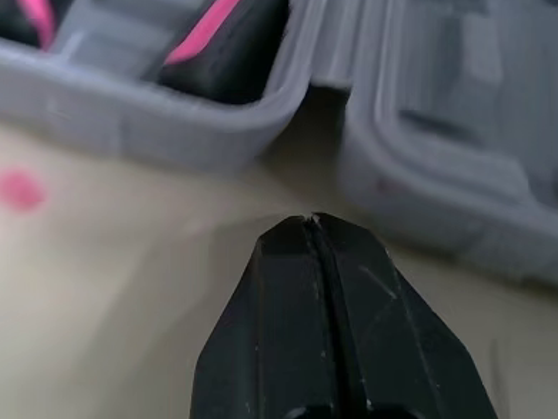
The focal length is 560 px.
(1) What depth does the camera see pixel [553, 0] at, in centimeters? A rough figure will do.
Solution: 15 centimeters.
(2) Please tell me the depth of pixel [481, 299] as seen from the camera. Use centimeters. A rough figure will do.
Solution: 10 centimeters.
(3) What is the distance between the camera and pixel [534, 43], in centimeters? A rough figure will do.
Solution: 14 centimeters.
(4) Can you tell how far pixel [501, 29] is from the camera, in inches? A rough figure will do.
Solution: 6 inches.
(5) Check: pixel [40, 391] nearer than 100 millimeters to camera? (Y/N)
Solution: Y.
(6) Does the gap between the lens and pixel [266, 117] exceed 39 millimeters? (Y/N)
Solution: Y.
